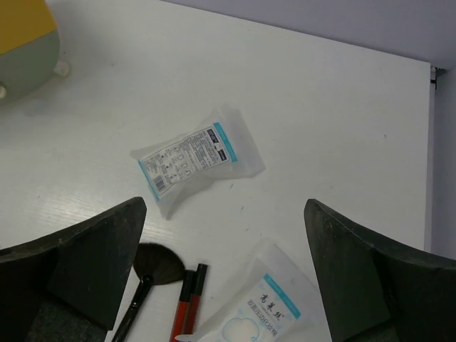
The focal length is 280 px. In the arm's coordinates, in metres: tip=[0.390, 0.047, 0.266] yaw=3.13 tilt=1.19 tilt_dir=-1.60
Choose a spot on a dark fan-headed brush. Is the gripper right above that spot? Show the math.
Dark fan-headed brush: pixel (158, 262)
Spot straight below the gripper: (223, 238)
Gap right in the image ≈ -0.083 m
Gap up in the image ≈ -0.031 m
Image right, in the arm's axes = (cos(yaw), sin(yaw)) = (cos(3.13), sin(3.13)) = (-1.000, 0.012)
Image up, in the arm's axes = (-sin(yaw), cos(yaw)) = (-0.012, -1.000)
Move = gap right × image right + gap up × image up = -0.083 × (-1.000, 0.012) + (-0.031) × (-0.012, -1.000) = (0.083, 0.030) m
New position = tip + move = (0.390, 0.047) + (0.083, 0.030) = (0.473, 0.077) m
Length of the move = √(0.083² + 0.030²) = 0.088 m
Lined up (within 0.02 m)? 0.088 ≥ 0.02, so no
